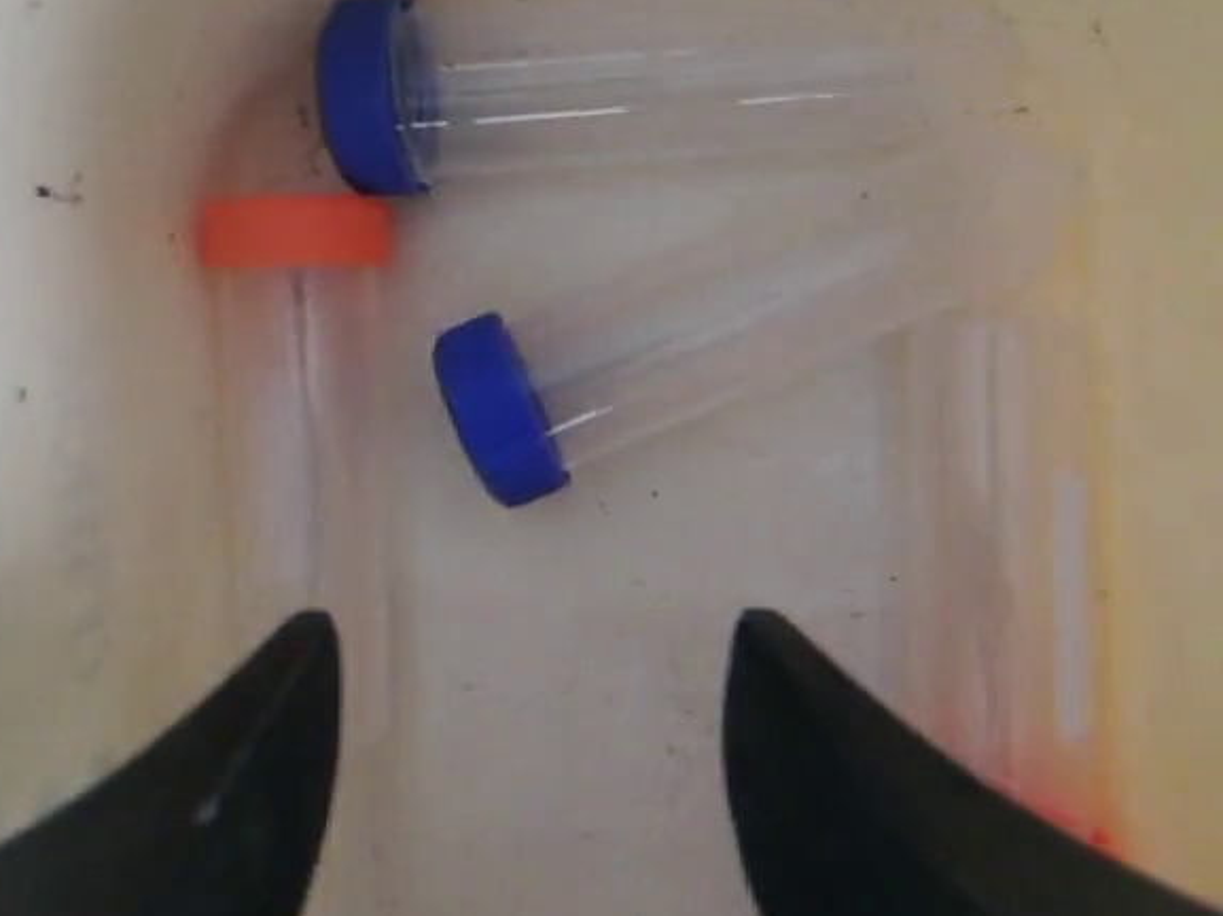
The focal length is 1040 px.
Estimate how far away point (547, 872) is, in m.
0.21
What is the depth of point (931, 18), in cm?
19.2
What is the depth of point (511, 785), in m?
0.21
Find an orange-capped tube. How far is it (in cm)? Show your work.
Position in the image: (291, 230)
Edge pixels: (196, 231), (393, 231)
Size in the image = 393 - 196 = 197 px
True size: about 3.6 cm
Distance = focal length * true size / size in the image = 1040 * 3.6 / 197 = 19.0 cm
